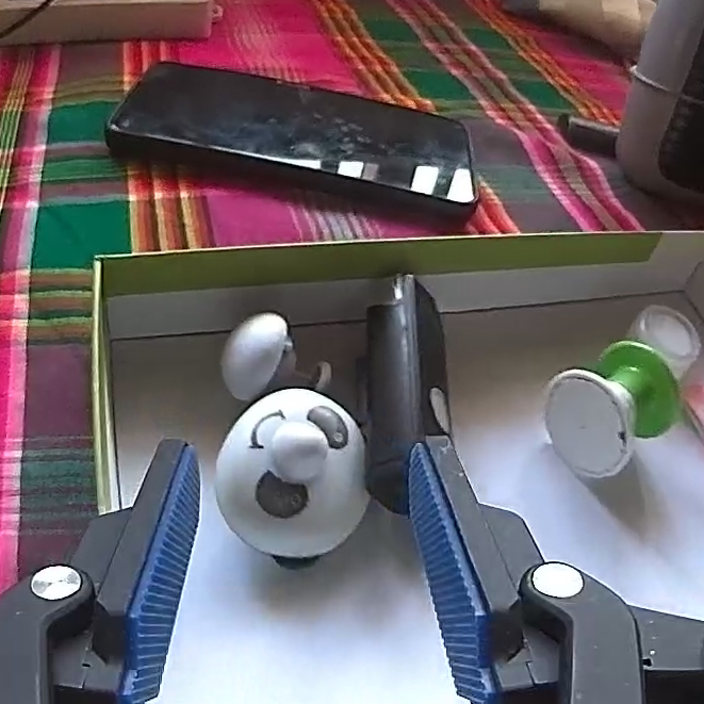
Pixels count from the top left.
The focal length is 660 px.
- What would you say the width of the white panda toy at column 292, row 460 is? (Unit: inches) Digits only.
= 1.6
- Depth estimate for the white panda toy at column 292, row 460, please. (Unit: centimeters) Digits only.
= 15.3
